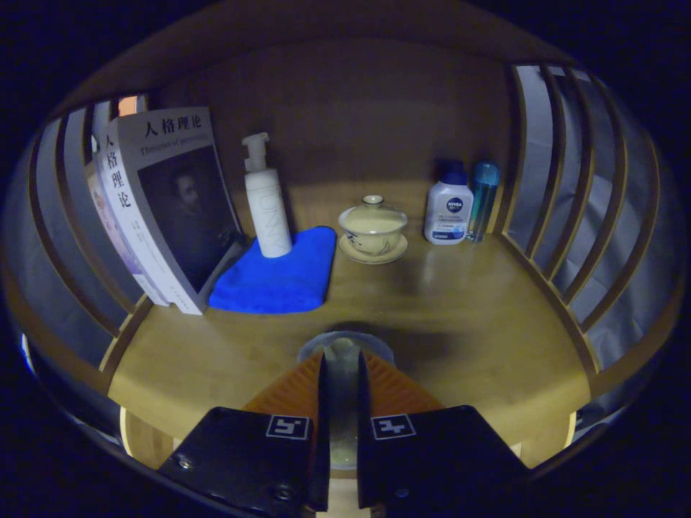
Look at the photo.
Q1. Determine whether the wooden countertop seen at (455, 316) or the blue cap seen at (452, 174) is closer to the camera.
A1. The wooden countertop.

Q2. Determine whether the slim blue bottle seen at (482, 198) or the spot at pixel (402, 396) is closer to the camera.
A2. The spot at pixel (402, 396).

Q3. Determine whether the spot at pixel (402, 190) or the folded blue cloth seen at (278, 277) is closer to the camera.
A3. The folded blue cloth seen at (278, 277).

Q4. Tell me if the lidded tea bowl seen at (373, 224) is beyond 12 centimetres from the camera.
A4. Yep.

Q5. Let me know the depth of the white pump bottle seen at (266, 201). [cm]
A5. Approximately 26.9 centimetres.

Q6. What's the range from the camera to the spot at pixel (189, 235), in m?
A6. Approximately 0.220 metres.

